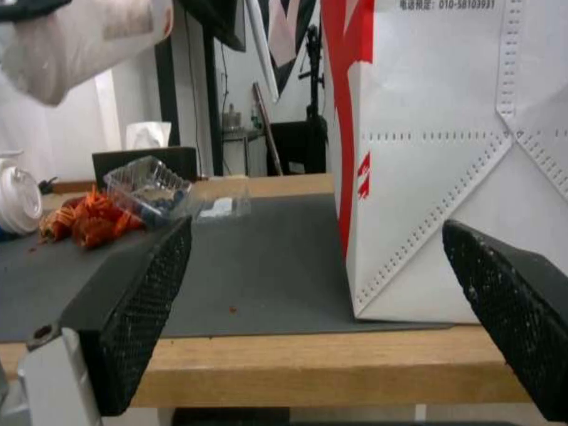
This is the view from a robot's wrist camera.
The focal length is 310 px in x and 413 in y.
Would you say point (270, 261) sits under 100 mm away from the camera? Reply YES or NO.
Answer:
NO
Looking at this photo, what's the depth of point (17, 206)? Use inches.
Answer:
18.0 in
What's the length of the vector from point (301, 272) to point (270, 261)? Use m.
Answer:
0.045 m
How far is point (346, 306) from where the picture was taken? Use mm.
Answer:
248 mm
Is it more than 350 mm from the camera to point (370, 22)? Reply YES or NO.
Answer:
NO
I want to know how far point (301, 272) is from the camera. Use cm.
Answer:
30.8 cm
